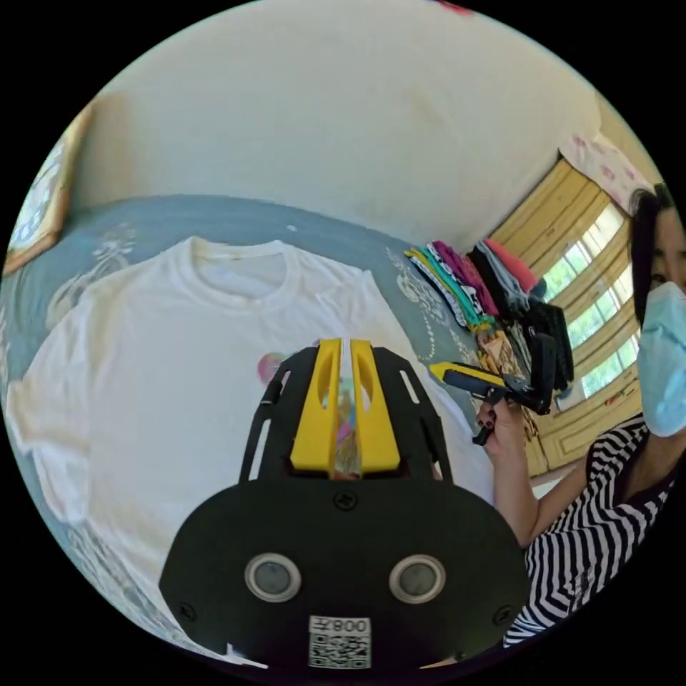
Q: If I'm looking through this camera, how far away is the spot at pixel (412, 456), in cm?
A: 6 centimeters
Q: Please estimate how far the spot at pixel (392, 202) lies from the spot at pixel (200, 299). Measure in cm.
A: 76 centimeters
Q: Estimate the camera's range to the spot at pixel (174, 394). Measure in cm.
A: 16 centimeters
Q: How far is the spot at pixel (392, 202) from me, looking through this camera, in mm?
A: 648 millimeters
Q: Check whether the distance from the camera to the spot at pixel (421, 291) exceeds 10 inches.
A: yes
